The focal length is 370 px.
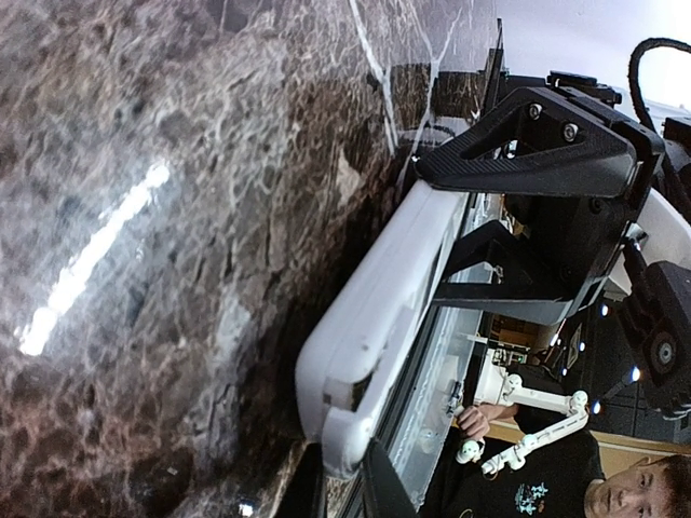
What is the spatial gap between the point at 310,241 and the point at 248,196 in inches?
1.00

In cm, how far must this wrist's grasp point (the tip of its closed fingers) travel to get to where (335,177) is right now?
7.5

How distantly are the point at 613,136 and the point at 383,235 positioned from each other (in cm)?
9.5

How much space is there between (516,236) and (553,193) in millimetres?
83

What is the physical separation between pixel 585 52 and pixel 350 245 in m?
0.65

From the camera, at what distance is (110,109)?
0.04 meters

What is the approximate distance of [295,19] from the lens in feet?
0.22

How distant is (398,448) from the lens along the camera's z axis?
0.709 feet

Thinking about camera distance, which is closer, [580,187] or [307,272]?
[307,272]

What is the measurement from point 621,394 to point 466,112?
499.4 cm

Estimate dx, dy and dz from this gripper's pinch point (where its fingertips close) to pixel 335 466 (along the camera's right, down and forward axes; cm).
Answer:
(-0.3, -0.5, -1.4)

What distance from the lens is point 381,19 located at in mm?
101

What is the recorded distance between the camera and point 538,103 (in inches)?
5.12

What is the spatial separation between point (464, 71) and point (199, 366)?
25.5cm

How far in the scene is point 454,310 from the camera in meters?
0.30

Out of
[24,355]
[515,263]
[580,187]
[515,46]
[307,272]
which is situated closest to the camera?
[24,355]

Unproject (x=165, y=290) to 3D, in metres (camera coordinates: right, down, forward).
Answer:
(-0.026, 0.005, 0.053)

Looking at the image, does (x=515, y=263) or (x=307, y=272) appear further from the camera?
(x=515, y=263)

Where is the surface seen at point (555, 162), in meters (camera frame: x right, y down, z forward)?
(0.074, -0.033, 0.108)

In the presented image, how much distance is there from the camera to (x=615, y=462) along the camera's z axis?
1.24 metres

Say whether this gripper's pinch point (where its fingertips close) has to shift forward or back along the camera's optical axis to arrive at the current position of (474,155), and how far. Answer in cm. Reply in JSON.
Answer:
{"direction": "forward", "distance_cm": 3.6}

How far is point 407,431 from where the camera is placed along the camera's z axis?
225 millimetres

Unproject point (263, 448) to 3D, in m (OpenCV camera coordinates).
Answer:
(-0.018, 0.048, 0.085)

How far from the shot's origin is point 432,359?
9.76 inches

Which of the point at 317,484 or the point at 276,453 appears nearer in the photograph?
the point at 317,484

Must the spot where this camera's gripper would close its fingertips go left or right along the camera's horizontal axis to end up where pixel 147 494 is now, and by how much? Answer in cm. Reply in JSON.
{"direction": "left", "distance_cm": 3.6}

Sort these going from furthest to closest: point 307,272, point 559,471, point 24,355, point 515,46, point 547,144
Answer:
point 559,471 > point 515,46 > point 547,144 > point 307,272 > point 24,355
